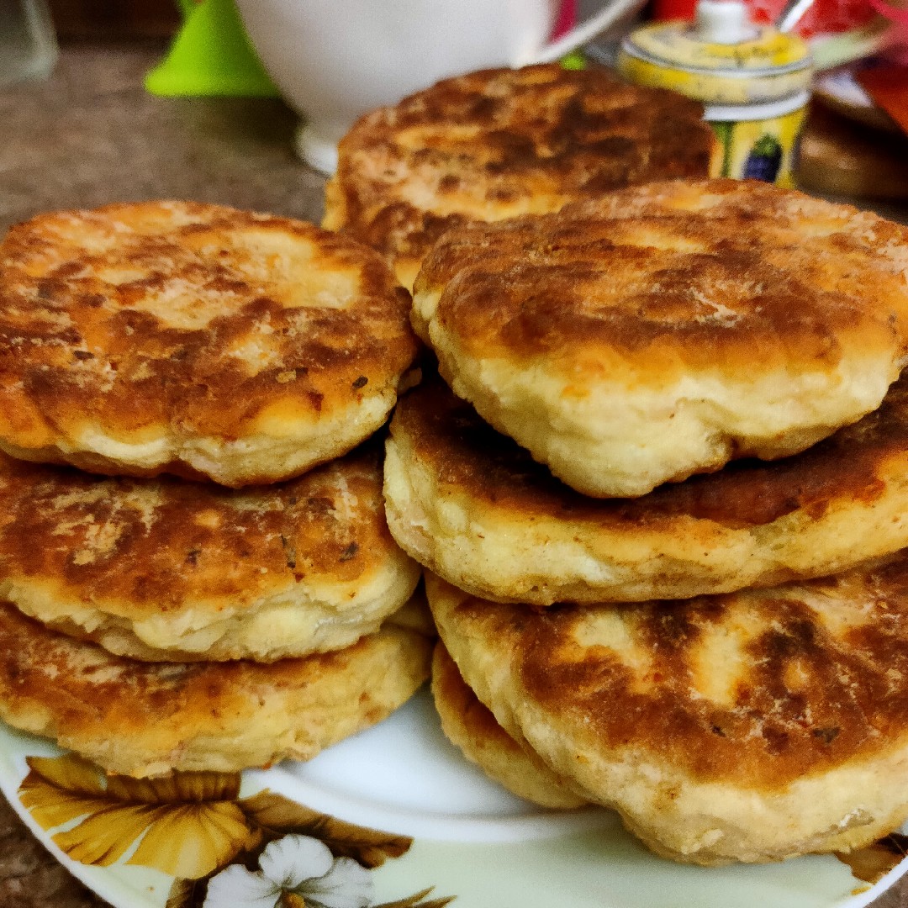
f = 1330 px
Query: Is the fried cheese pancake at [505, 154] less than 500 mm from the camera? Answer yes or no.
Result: yes
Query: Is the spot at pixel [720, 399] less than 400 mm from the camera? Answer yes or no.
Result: yes
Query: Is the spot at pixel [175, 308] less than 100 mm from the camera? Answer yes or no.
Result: no
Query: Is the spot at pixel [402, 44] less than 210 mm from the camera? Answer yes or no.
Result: no
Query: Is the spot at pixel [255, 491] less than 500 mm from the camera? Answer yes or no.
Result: yes
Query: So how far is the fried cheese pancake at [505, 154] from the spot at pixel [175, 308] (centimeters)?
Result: approximately 10 cm
